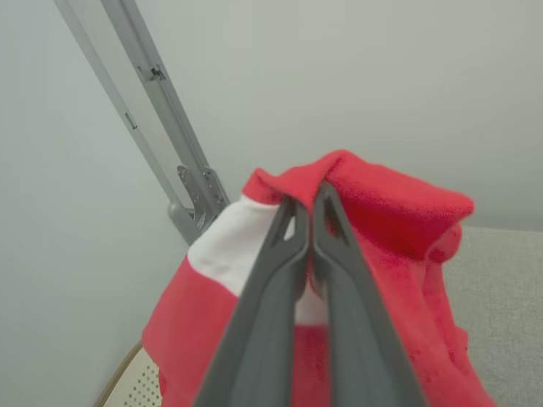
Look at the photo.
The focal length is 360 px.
[request] Let me know the depth of the point at x=94, y=166. No need to be exact. Spell it out.
[reply] Sixty centimetres
[request] If I'm looking through this camera, how far away is the point at x=24, y=224? No need to be exact. Spell it out.
[reply] Forty-nine centimetres
[request] Quick one: depth of the point at x=132, y=291? No need to be exact. Spell it out.
[reply] Seventy centimetres
[request] Which is farther from the spot the photo was taken from, the point at x=446, y=172 or the point at x=536, y=406?
[reply] The point at x=446, y=172
